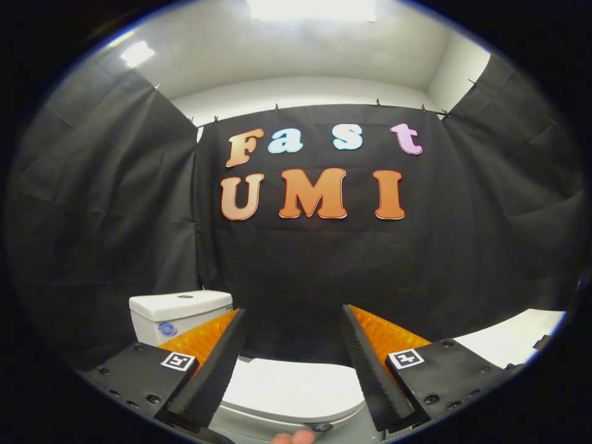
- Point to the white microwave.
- Not found
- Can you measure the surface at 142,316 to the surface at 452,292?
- 1465 mm
